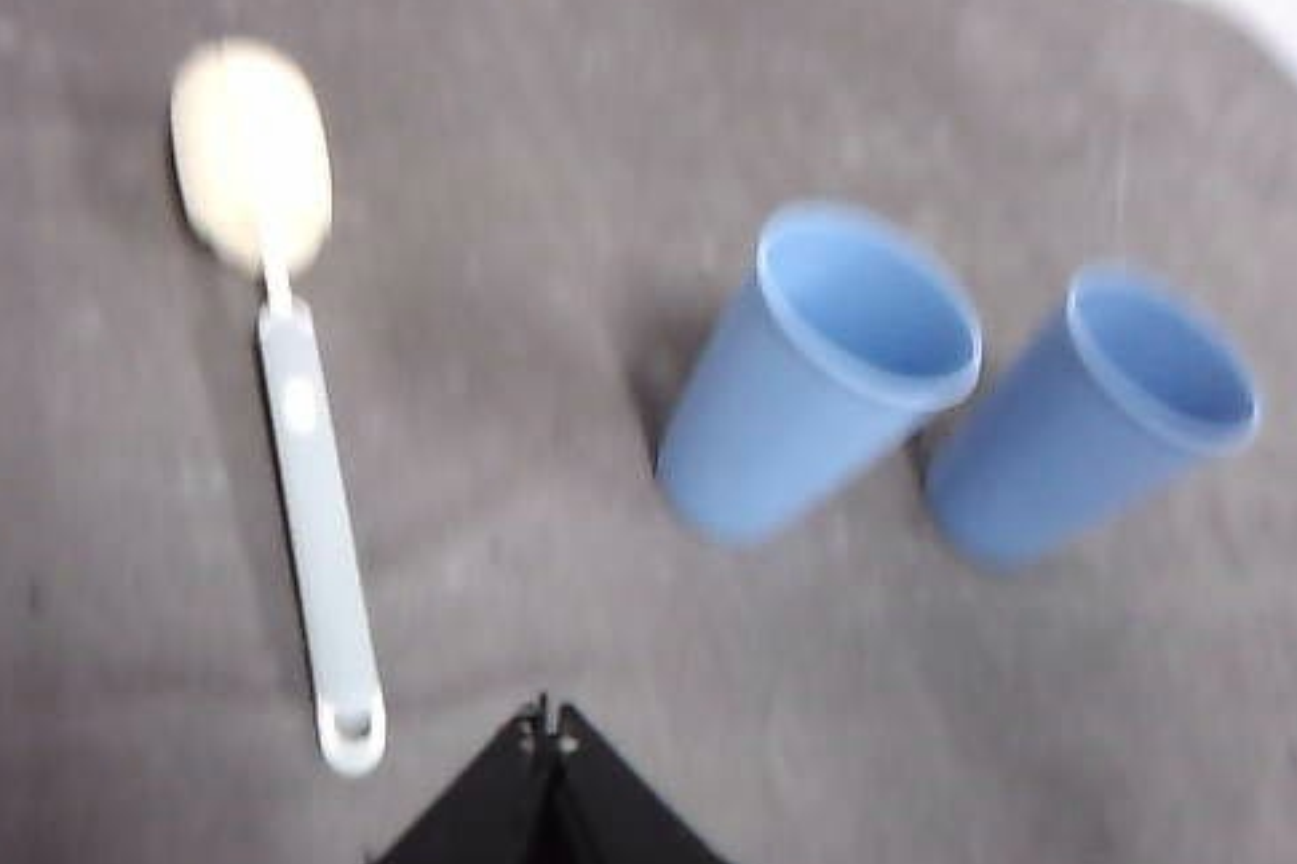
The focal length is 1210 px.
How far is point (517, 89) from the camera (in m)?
0.59
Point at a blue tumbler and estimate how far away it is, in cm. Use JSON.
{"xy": [1076, 448], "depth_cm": 43.0}
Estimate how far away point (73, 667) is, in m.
0.34
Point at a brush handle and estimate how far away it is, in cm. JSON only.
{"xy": [308, 472], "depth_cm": 38.6}
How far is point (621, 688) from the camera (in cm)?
40.2
